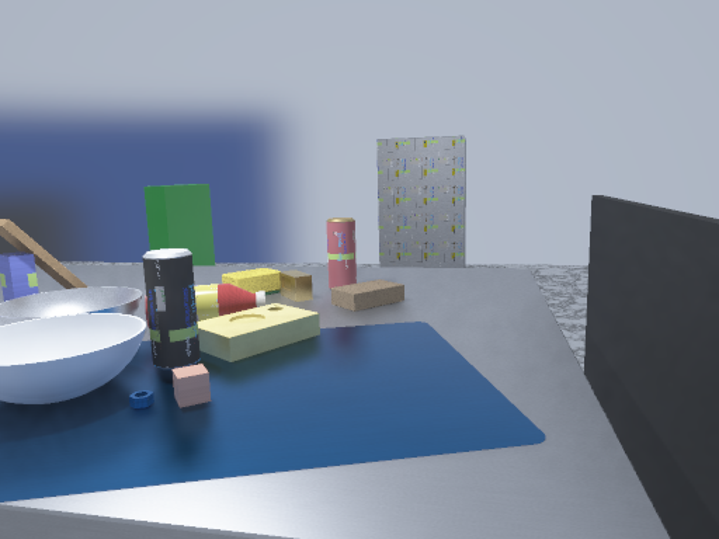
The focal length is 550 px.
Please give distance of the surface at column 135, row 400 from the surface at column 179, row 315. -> About 11.8 centimetres.
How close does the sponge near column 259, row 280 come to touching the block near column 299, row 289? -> About 1.7 centimetres.
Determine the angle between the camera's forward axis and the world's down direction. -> About 80°.
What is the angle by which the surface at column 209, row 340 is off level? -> About 89°.
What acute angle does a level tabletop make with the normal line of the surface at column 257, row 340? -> About 0°.
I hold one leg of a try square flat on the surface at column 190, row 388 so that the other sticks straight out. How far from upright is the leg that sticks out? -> About 90°.
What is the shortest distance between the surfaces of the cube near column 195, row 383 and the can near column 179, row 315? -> About 7.5 centimetres.
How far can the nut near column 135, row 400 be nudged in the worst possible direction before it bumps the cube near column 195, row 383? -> About 2.0 centimetres.
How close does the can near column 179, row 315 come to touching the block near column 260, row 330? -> About 1.7 centimetres.
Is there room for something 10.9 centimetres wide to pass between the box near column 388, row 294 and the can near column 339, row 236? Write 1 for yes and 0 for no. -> 0
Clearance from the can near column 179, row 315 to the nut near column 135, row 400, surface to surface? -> About 7.7 centimetres.
